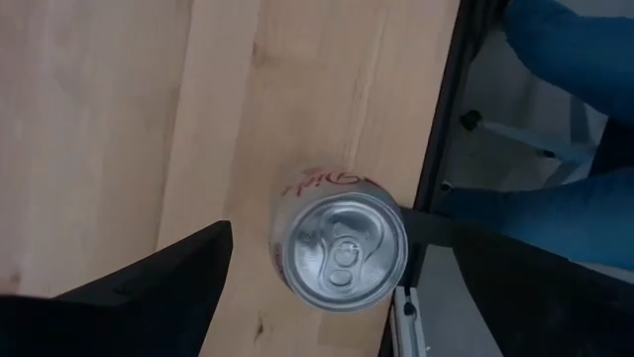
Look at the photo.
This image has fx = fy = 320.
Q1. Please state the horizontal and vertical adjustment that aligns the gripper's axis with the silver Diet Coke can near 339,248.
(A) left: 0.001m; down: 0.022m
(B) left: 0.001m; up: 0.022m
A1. A

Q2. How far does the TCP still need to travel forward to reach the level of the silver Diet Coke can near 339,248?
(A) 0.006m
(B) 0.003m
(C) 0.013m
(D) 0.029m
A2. D

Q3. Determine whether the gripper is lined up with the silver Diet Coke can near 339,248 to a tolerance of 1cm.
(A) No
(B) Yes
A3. A

